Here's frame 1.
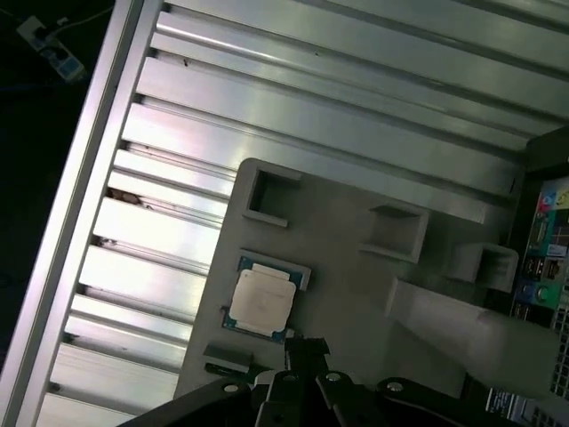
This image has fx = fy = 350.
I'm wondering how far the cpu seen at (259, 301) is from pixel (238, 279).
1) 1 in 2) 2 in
1)
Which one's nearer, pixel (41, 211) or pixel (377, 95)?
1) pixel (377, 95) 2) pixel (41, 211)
1)
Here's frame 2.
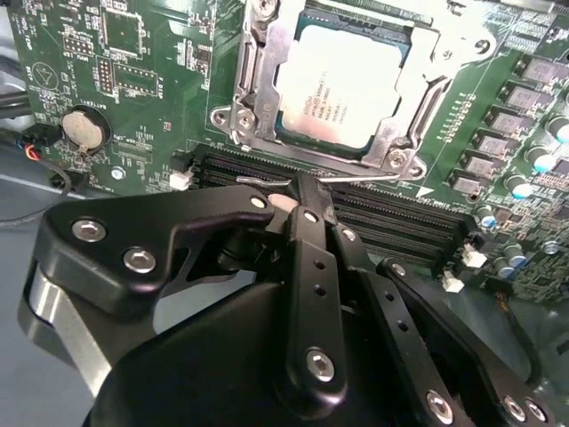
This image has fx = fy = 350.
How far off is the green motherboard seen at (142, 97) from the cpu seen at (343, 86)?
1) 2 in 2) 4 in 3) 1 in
2)
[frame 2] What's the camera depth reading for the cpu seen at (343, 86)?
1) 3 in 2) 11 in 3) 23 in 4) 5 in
4)
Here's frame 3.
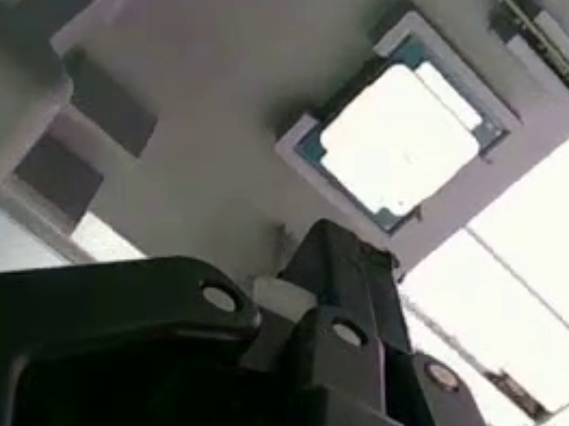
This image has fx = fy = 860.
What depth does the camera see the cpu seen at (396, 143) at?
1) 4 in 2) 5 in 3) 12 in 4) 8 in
3)
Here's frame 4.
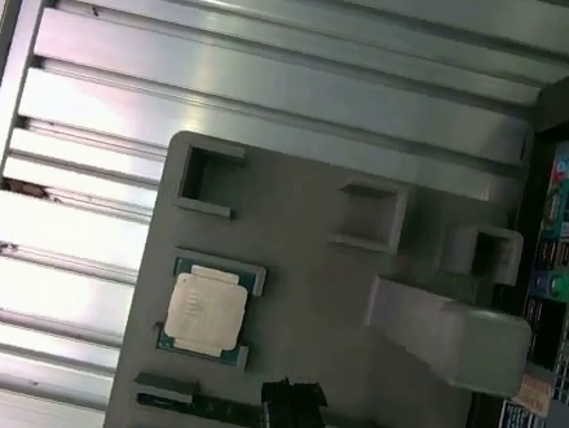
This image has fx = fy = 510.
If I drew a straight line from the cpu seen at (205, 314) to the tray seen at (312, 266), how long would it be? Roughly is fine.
3 in
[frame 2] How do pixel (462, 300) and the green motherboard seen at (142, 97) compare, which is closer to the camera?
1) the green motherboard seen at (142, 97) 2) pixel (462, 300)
1)
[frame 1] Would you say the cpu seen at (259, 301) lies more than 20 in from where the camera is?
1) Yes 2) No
2)
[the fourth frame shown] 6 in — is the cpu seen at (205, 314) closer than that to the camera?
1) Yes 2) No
2)
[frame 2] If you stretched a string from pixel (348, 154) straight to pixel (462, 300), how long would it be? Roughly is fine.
4 in
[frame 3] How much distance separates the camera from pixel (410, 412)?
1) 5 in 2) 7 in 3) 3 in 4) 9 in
1)
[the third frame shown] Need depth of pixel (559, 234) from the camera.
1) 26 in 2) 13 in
2)
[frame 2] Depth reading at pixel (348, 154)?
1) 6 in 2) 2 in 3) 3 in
1)
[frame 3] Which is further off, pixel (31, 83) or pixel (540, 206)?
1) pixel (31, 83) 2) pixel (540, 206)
2)
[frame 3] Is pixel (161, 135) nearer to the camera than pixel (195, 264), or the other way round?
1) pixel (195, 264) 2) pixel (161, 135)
1)
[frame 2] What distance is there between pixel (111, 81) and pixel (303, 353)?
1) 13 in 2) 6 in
2)
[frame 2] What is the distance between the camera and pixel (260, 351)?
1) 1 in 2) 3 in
2)
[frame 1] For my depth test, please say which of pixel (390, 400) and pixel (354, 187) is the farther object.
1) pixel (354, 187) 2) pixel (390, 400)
1)
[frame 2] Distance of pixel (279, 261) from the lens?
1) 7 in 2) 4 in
2)
